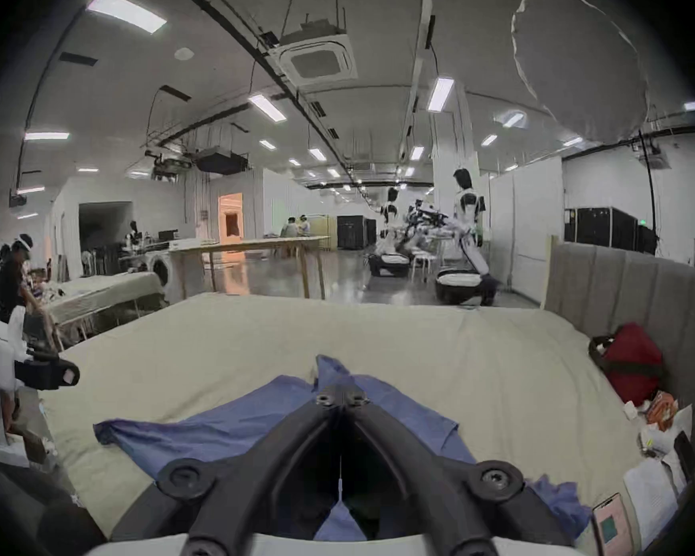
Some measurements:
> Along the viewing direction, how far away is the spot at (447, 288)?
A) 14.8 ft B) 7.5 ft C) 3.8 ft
B) 7.5 ft
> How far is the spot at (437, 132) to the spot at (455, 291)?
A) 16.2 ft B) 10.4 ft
A) 16.2 ft
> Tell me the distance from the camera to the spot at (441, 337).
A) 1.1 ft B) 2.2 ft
B) 2.2 ft
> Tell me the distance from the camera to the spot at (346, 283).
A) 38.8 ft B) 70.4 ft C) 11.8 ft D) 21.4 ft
C) 11.8 ft
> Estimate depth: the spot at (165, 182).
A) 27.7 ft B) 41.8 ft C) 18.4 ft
C) 18.4 ft
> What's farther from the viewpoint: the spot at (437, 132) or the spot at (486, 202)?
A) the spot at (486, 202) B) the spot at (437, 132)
B) the spot at (437, 132)
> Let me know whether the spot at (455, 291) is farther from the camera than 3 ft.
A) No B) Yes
B) Yes
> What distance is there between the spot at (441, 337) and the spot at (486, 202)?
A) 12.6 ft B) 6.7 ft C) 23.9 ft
A) 12.6 ft
